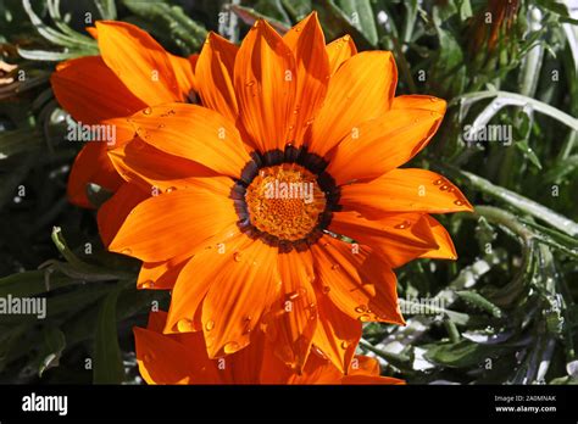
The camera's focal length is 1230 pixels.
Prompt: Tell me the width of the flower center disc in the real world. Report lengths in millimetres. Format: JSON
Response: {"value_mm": 18}

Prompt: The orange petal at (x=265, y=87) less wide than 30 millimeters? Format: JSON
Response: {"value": true}

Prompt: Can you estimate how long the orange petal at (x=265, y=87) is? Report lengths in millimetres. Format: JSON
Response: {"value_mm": 29}

